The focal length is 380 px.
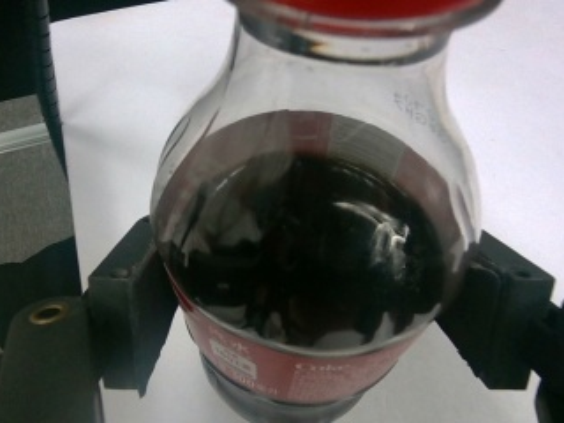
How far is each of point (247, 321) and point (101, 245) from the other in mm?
175

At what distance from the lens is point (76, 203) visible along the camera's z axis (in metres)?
0.228

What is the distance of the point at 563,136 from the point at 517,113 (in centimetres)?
3.3

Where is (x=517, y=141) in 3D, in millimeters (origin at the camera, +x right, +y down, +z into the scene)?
(161, -48, 270)

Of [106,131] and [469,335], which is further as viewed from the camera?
[106,131]

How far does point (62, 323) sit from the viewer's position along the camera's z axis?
61 millimetres

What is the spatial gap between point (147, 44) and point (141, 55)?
17mm

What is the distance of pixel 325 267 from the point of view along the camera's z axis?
0.062 metres

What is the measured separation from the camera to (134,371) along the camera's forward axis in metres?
0.070

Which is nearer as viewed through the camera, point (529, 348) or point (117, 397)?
point (529, 348)

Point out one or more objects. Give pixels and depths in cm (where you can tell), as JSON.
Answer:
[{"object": "counter", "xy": [561, 133], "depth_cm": 27.6}, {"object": "red label", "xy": [305, 362]}, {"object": "bottle", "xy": [314, 256], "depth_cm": 6.1}]

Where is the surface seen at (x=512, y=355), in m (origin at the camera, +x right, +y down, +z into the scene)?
(0.044, 0.028, 0.075)

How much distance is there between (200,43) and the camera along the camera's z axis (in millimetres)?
336

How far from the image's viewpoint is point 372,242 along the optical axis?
0.062 m

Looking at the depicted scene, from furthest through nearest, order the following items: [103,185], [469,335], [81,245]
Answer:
1. [103,185]
2. [81,245]
3. [469,335]

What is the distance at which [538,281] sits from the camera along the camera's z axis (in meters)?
0.071

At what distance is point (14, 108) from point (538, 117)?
1.287 meters

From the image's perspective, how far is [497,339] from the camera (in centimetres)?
7.5
